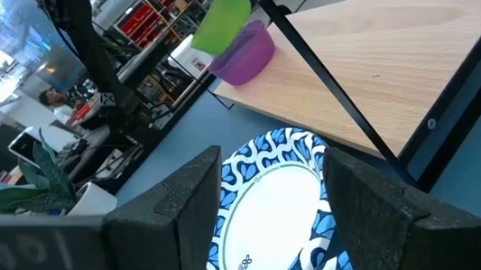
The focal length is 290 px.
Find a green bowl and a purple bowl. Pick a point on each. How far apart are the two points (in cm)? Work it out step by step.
Green bowl: pixel (227, 15), depth ≈ 44.4 cm
Purple bowl: pixel (245, 58), depth ≈ 45.5 cm
Difference across the image ≈ 6.9 cm
Depth difference = 45.5 - 44.4 = 1.1 cm
Total distance = sqrt(difference across the image^2 + depth difference^2) = sqrt(6.9^2 + 1.1^2) = 7.0 cm
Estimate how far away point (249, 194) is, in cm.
33.7
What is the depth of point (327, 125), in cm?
27.0
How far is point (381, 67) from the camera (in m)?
0.270
